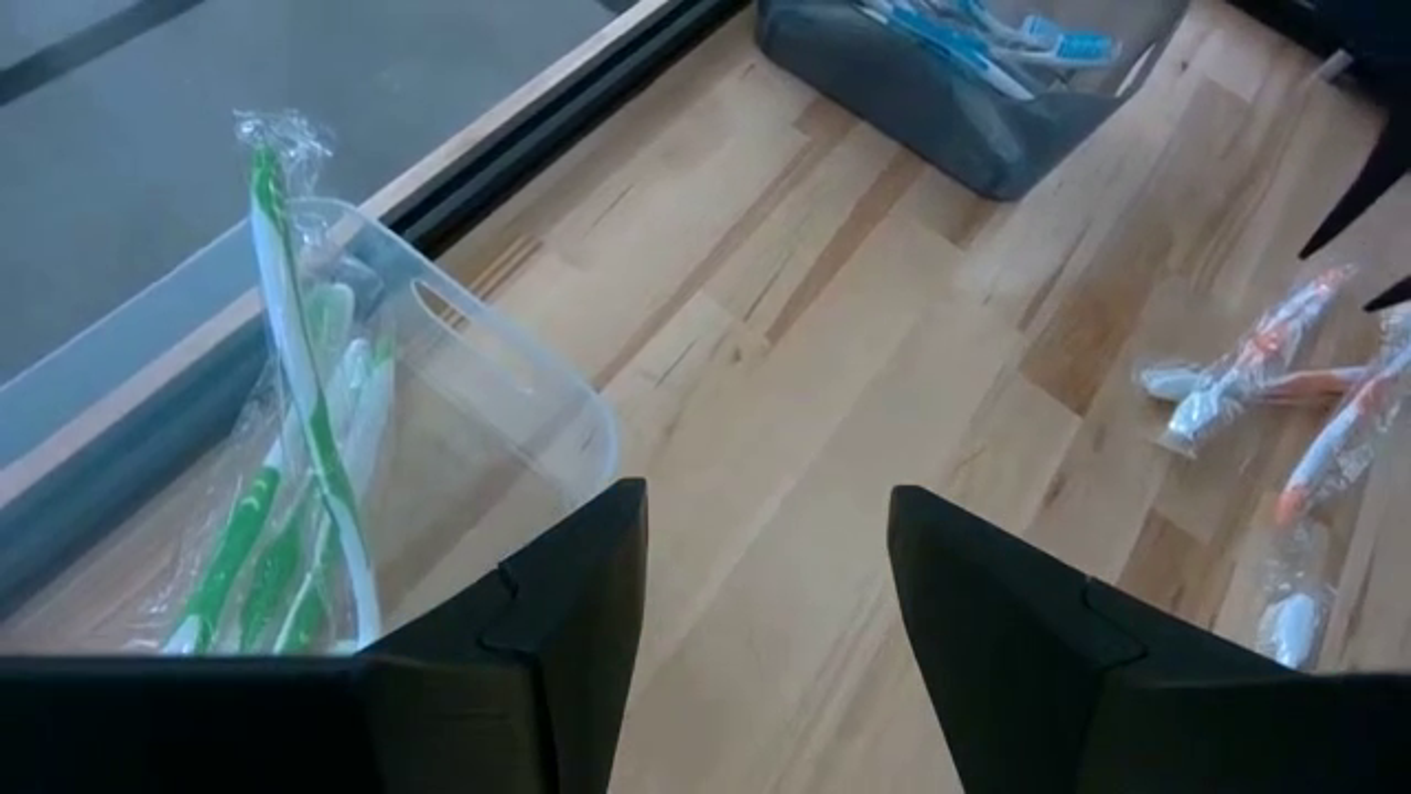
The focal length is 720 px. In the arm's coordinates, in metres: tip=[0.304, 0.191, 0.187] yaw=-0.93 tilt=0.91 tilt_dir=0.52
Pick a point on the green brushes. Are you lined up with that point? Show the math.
Green brushes: pixel (298, 464)
Spot straight below the gripper: (667, 705)
Offset right in the picture ≈ -0.126 m
Offset up in the picture ≈ 0.062 m
Picture right, in the arm's axes = (cos(yaw), sin(yaw)) = (cos(-0.93), sin(-0.93)) = (0.598, -0.802)
Picture up, in the arm's axes = (-sin(yaw), cos(yaw)) = (0.802, 0.598)
Move = offset right * picture right + offset up * picture up = -0.126 * (0.598, -0.802) + 0.062 * (0.802, 0.598) = (-0.026, 0.138) m
Goal = tip + move = (0.304, 0.191) + (-0.026, 0.138) = (0.278, 0.329) m
Distance to move = sqrt((-0.026)^2 + 0.138^2) = 0.140 m
Lined up (within 0.02 m)? 0.140 >= 0.02, so no
